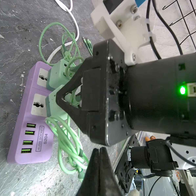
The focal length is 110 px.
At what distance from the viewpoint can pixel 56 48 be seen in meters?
0.278

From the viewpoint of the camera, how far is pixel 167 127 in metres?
0.073

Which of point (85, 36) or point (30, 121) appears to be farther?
point (85, 36)

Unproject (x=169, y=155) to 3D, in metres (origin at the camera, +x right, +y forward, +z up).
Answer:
(0.190, 0.291, -0.140)

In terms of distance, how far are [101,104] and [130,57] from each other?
0.046 meters

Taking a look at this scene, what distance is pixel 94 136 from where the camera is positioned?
67mm

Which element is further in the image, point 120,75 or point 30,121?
point 30,121

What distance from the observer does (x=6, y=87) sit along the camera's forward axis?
182 mm

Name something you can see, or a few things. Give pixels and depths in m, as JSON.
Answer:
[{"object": "purple power strip", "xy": [31, 135], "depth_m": 0.163}, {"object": "plug", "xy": [54, 103], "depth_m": 0.161}]

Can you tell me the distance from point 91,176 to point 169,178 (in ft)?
2.702

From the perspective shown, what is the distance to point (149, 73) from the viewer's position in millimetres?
76

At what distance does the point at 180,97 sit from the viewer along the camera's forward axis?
2.49 inches

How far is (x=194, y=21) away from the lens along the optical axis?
1.459 feet

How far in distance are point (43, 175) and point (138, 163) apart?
0.288m

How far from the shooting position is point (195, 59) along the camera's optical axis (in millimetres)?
63

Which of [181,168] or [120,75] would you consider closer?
[120,75]

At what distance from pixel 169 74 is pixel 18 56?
0.817ft

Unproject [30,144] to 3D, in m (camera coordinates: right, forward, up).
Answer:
(-0.095, 0.160, -0.061)
